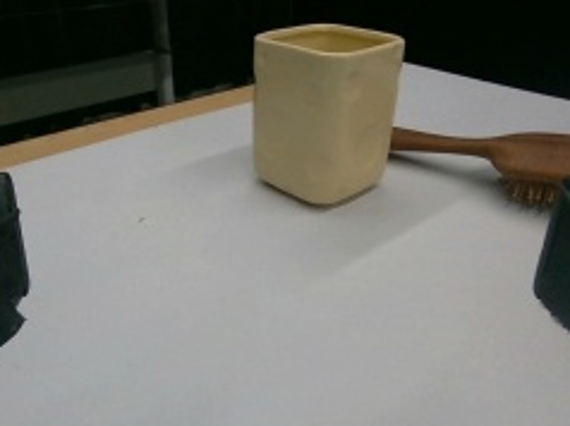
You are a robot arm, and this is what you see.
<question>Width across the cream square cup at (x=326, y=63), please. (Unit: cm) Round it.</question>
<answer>10 centimetres</answer>
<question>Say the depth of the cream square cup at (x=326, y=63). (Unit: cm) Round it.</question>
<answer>31 centimetres</answer>
